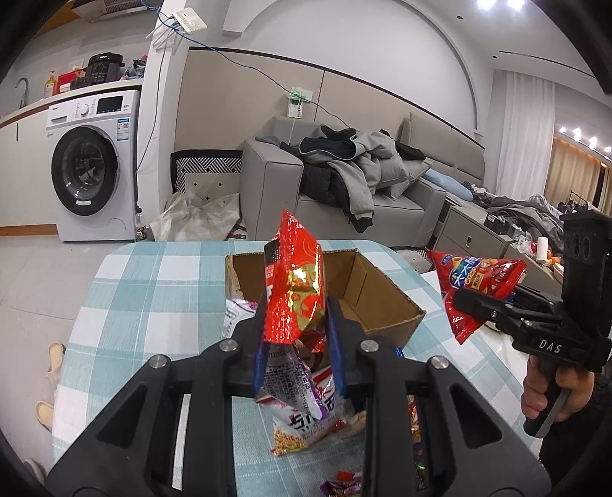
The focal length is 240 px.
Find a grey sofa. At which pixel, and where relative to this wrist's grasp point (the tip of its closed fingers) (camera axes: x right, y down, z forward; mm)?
(395,220), offset (631, -163, 1321)

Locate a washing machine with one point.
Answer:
(91,168)

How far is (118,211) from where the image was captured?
3.269 feet

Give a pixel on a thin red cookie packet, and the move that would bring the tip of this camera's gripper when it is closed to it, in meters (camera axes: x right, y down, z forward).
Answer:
[294,283], offset (-0.002, -0.015, -0.025)

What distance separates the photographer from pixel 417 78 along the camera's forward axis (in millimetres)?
1736

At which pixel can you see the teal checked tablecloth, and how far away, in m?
(153, 290), 0.329 m

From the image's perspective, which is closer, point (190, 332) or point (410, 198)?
point (190, 332)

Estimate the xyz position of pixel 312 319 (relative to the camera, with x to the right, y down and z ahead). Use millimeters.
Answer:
(6, 35, 99)

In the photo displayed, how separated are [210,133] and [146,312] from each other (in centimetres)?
154.0

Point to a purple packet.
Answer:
[285,382]

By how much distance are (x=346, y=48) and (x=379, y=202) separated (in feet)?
4.44

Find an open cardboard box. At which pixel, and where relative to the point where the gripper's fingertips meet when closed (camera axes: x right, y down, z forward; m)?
(386, 306), offset (0.120, 0.057, 0.170)

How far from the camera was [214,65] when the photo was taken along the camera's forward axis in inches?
48.78

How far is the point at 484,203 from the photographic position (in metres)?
1.79

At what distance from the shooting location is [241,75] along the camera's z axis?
1.34m

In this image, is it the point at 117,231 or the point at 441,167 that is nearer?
the point at 117,231

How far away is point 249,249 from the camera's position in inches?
19.47

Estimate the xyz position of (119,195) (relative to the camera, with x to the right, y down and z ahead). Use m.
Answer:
(-0.950, -0.231, 0.966)

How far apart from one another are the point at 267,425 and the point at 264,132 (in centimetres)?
173.4

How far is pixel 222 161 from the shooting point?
63.38 inches

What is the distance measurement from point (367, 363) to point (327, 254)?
0.27 m

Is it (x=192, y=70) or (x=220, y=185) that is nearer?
(x=192, y=70)

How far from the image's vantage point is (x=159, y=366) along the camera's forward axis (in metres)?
0.06
